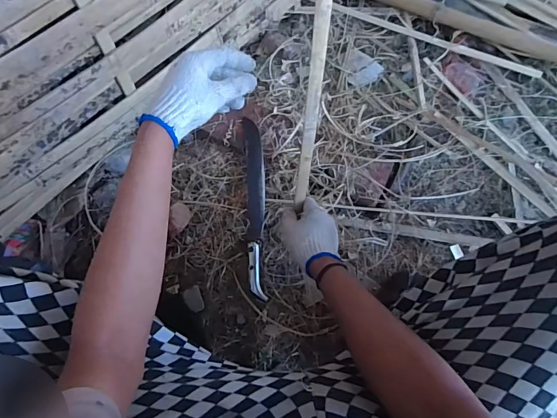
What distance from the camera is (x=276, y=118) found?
86.7 centimetres

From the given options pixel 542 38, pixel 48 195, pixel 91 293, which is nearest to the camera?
pixel 91 293

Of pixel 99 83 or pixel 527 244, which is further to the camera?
pixel 99 83

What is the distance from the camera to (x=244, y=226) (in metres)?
0.804

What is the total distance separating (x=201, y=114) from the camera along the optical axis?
17.60 inches

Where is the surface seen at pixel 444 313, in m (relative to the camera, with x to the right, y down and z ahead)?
(0.200, 0.127, 0.487)

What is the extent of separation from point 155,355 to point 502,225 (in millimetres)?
752

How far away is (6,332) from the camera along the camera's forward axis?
36.4 cm

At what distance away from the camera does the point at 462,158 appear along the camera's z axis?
3.009ft

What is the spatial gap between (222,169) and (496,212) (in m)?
0.604

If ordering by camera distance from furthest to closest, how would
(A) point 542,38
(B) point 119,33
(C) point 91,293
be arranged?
(A) point 542,38 → (B) point 119,33 → (C) point 91,293

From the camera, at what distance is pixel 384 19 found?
41.44 inches

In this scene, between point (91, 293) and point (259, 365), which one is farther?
point (259, 365)

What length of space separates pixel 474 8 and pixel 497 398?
0.926m

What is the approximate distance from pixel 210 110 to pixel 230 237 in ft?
1.282

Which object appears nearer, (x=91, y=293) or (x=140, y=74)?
(x=91, y=293)

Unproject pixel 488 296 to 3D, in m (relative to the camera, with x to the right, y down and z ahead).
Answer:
(0.237, 0.099, 0.460)

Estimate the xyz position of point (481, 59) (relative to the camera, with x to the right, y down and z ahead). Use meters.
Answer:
(0.511, -0.380, 1.030)

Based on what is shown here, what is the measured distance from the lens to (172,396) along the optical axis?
42.0 centimetres

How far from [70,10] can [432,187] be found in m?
0.782

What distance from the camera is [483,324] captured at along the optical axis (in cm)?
45.3

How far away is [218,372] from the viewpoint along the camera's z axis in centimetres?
46.3

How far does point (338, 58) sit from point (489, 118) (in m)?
0.386
